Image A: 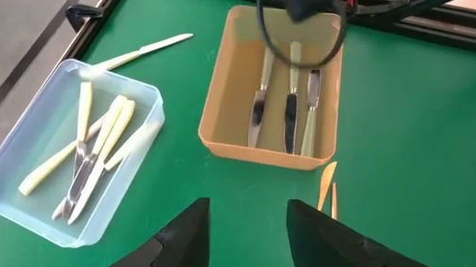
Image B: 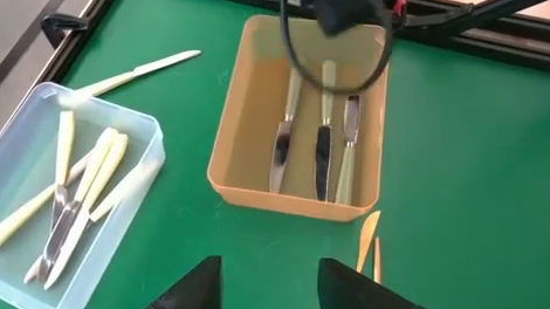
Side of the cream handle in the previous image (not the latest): left.
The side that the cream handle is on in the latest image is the left.
